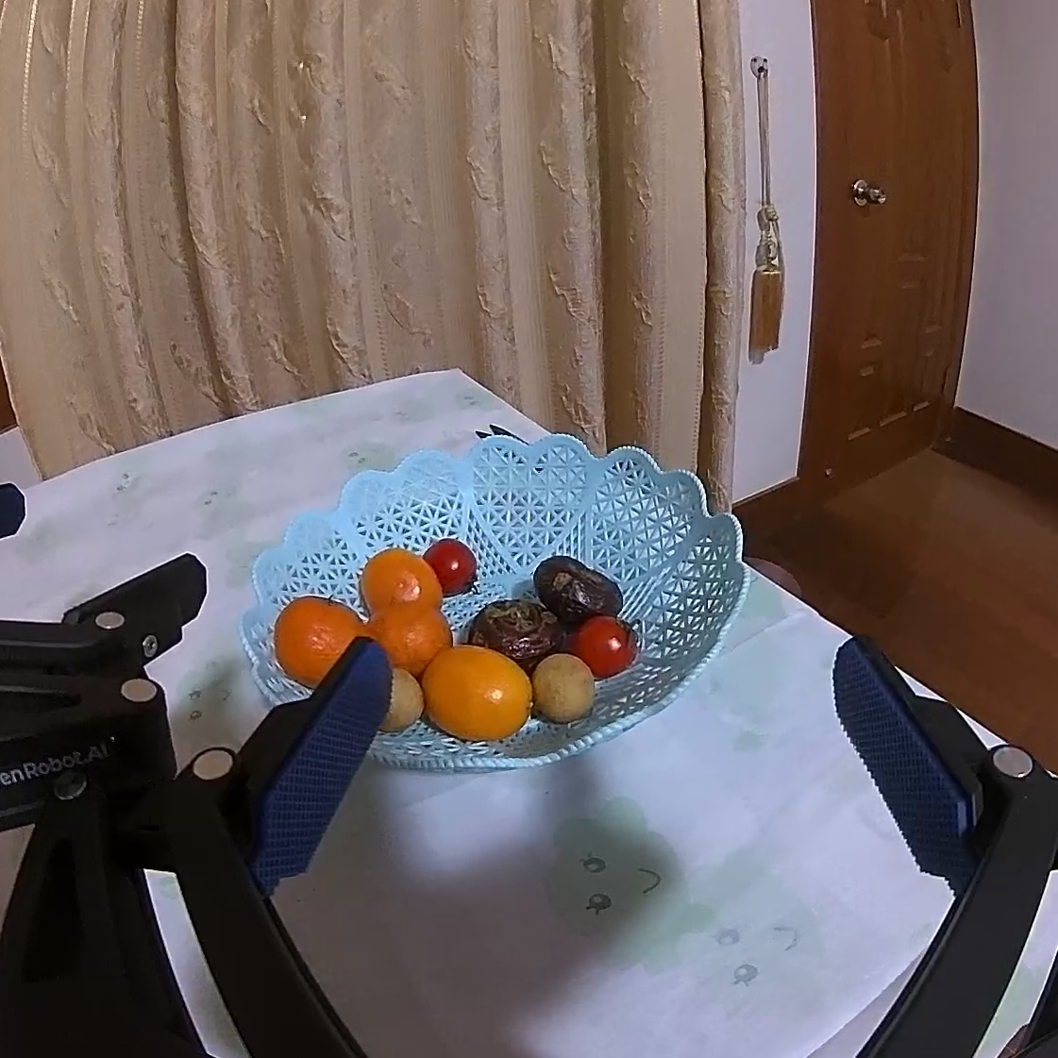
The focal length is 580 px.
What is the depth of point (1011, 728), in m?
0.974
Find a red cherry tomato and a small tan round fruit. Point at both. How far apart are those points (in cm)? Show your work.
Red cherry tomato: at (605, 642), depth ≈ 23.3 cm
Small tan round fruit: at (563, 680), depth ≈ 21.3 cm
Gap across the image ≈ 1.9 cm
Depth gap = 23.3 - 21.3 = 2.0 cm
Distance = sqrt(gap across the image^2 + depth gap^2) = sqrt(1.9^2 + 2.0^2) = 2.8 cm
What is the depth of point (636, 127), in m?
0.797
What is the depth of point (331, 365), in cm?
73.2
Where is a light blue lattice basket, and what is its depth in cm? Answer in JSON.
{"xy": [521, 501], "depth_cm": 32.7}
